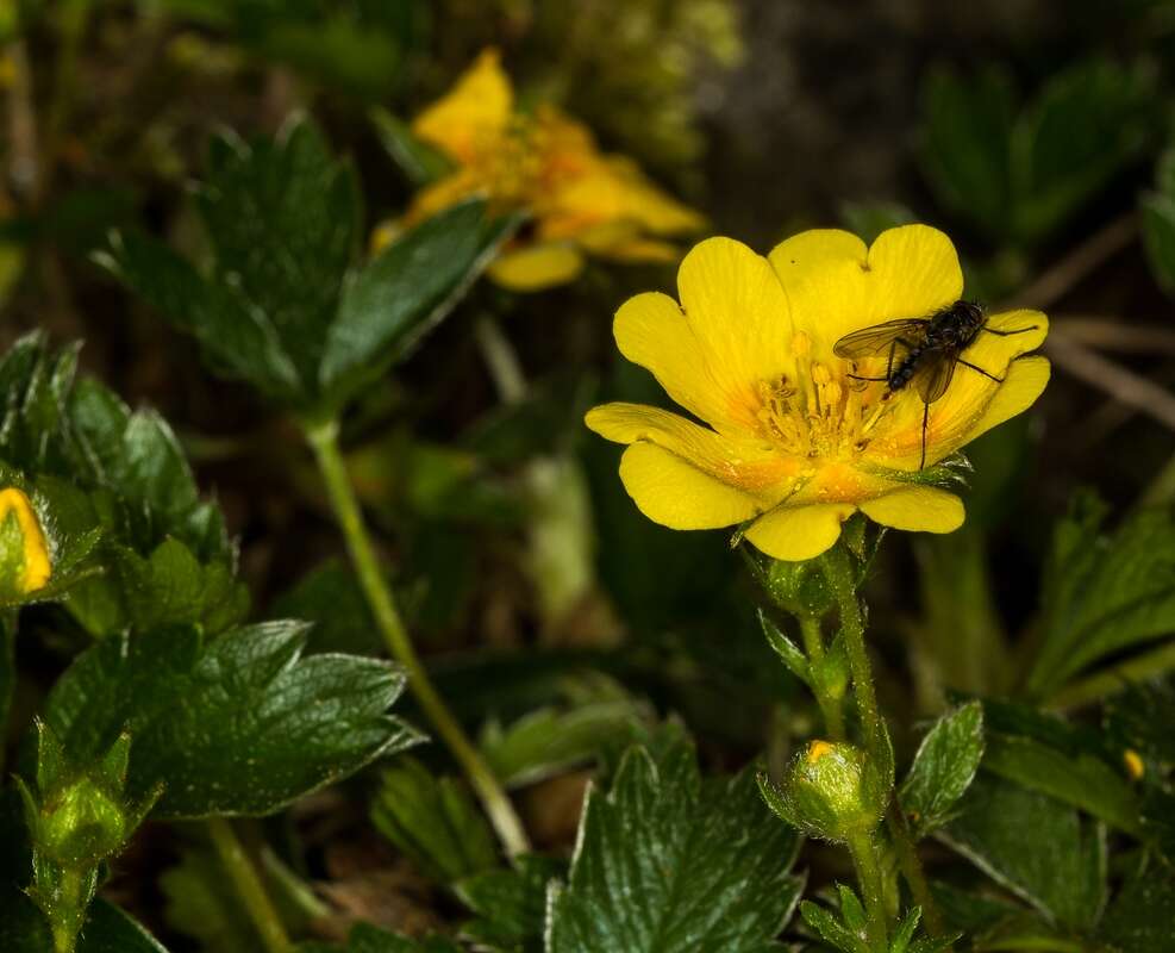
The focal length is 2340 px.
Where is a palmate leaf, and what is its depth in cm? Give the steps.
Position in the image: (302, 272)
Opposite edges: (95, 257), (470, 282)
Size in pixels = sqrt((470 - 95)**2 + (282 - 257)**2) = 376 px
Physical size ~ 2.1 cm
Depth = focal length * physical size / size in pixels = 2340 * 2.1 / 376 = 13.1 cm
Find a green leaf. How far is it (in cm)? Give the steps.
Position in the image: (227, 715)
Opposite edges: (49, 708), (417, 736)
Size in pixels = sqrt((417 - 49)**2 + (736 - 708)**2) = 369 px
Physical size ~ 1.7 cm
Depth = focal length * physical size / size in pixels = 2340 * 1.7 / 369 = 10.8 cm
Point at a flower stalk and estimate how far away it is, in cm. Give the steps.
Position in the image: (401, 639)
Opposite edges: (308, 428), (512, 853)
Size in pixels = sqrt((512 - 308)**2 + (853 - 428)**2) = 471 px
Physical size ~ 2.5 cm
Depth = focal length * physical size / size in pixels = 2340 * 2.5 / 471 = 12.4 cm
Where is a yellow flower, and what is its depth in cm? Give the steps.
Position in the image: (805, 390)
Opposite edges: (594, 429), (1041, 340)
Size in pixels = sqrt((1041 - 594)**2 + (429 - 340)**2) = 456 px
Physical size ~ 2.2 cm
Depth = focal length * physical size / size in pixels = 2340 * 2.2 / 456 = 11.3 cm
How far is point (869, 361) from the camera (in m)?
0.12
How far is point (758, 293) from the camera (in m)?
0.11
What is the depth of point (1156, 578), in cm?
12.3
